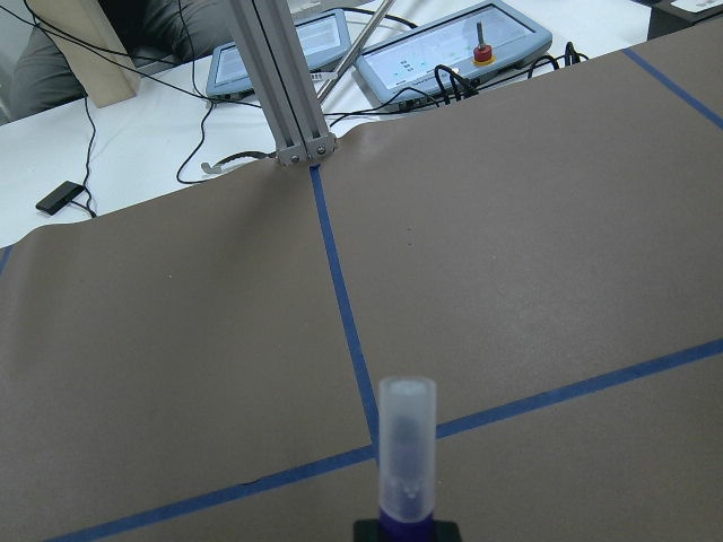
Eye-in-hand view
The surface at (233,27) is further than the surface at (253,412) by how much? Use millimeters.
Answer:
102
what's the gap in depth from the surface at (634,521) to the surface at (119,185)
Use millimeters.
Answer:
606
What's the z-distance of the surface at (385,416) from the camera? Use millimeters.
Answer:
160
